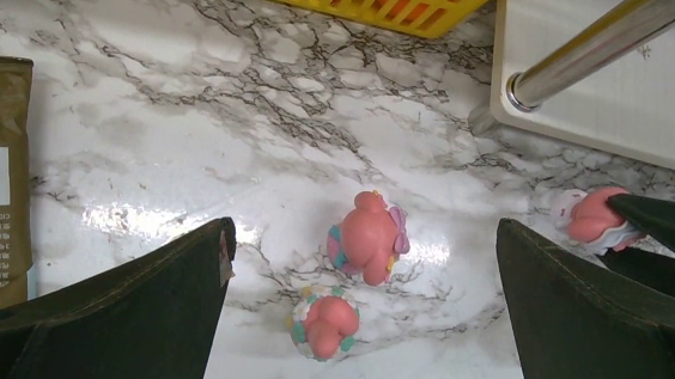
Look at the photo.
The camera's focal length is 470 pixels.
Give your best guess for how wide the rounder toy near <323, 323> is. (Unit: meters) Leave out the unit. 0.041
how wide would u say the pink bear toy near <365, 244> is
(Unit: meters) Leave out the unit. 0.041
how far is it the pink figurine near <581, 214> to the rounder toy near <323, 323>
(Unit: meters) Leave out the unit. 0.174
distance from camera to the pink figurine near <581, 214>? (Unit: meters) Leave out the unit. 0.299
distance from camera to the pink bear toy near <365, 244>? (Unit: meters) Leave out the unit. 0.286
